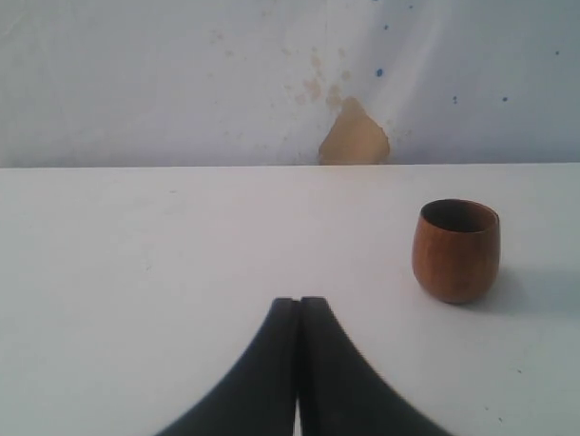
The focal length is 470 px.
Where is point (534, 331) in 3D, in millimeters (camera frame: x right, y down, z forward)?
(192, 89, 374)

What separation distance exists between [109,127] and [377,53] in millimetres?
436

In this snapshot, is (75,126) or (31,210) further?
(75,126)

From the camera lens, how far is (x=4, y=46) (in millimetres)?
692

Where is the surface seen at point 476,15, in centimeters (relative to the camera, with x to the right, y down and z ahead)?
(26.4, -28.5, 65.5)

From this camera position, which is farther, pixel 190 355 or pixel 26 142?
pixel 26 142

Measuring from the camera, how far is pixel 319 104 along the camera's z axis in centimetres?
73.5

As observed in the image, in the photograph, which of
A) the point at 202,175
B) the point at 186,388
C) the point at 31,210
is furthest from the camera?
the point at 202,175

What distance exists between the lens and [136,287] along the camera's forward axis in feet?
1.460

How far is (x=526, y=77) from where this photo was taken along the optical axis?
0.690 meters

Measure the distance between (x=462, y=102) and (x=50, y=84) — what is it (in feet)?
2.076

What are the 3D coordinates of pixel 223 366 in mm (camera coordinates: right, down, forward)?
(-49, 109, 352)

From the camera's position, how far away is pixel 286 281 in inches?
17.51

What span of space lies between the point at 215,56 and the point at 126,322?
17.61 inches

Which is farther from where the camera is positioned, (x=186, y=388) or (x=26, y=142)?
(x=26, y=142)

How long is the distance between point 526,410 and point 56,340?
348 millimetres

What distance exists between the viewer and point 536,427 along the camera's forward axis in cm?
29.6

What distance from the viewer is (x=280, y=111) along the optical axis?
2.436 ft

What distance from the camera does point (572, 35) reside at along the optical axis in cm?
65.5

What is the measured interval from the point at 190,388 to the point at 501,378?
0.216 meters

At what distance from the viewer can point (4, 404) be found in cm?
32.7

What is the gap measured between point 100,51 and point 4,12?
140 mm

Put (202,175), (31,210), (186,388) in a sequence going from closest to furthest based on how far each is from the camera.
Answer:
(186,388) < (31,210) < (202,175)
